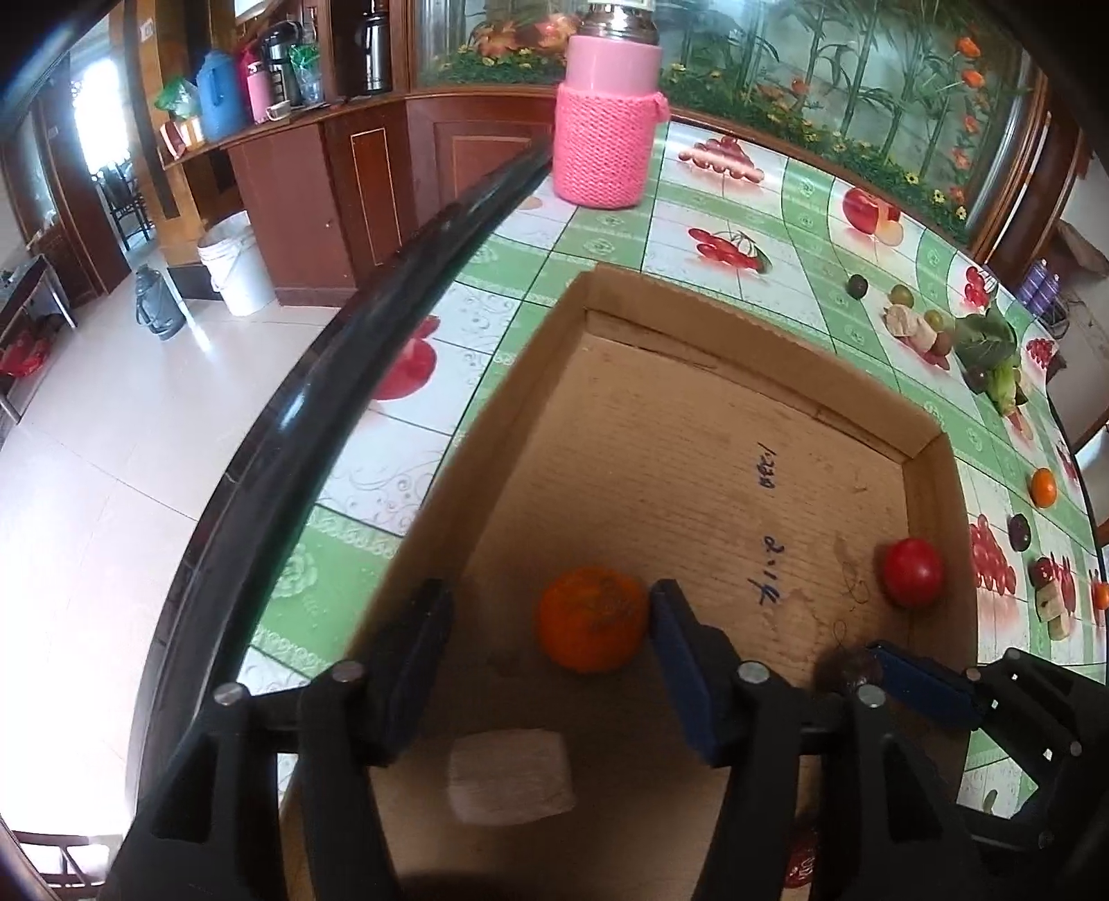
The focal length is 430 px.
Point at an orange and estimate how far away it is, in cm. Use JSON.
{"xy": [590, 617], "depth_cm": 10.8}
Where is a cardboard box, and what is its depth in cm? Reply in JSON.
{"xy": [660, 433], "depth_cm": 17.0}
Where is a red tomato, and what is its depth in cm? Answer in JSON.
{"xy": [899, 570], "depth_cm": 12.9}
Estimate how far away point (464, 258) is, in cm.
22.6
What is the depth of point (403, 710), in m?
0.074
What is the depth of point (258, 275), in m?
1.206
